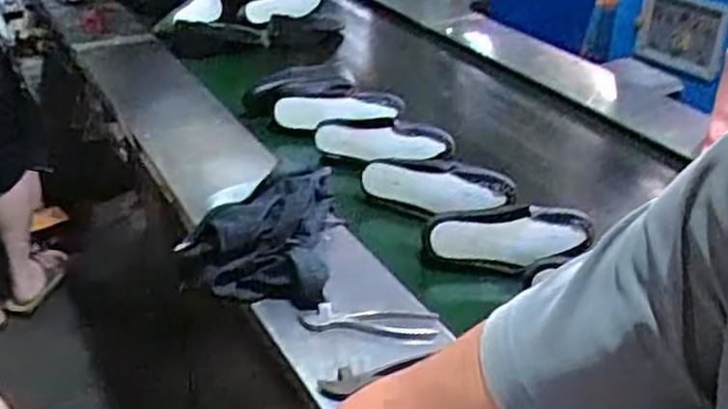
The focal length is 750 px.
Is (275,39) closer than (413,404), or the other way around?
(413,404)

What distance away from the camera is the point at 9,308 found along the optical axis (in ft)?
7.068

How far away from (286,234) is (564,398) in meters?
0.863

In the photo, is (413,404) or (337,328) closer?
(413,404)

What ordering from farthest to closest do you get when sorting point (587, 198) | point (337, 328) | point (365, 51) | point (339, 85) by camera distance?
point (365, 51) > point (587, 198) > point (339, 85) > point (337, 328)

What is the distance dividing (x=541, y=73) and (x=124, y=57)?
49.93 inches

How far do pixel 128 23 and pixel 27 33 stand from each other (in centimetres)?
30.5

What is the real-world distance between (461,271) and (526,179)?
83.1 cm

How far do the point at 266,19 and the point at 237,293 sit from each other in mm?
1539

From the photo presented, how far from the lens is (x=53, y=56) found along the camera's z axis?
2.429 meters

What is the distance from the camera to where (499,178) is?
1.408 m

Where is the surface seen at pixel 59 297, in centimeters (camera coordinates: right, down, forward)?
(-93.1, 28.5, 228.7)

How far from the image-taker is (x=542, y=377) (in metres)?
0.329

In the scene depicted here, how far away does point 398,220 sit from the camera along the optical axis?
55.74 inches

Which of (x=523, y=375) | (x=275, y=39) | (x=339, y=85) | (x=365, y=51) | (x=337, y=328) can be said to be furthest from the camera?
(x=365, y=51)

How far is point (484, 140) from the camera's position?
6.169 feet

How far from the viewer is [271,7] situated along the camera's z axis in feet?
8.101

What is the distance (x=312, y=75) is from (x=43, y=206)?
1.058m

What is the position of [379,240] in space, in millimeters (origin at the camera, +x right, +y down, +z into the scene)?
(29, 66, 1373)

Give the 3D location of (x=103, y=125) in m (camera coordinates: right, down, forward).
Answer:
(-0.845, -0.256, 2.430)

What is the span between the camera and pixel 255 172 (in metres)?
1.641

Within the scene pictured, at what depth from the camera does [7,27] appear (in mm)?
2238

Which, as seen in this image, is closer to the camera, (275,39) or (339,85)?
(339,85)
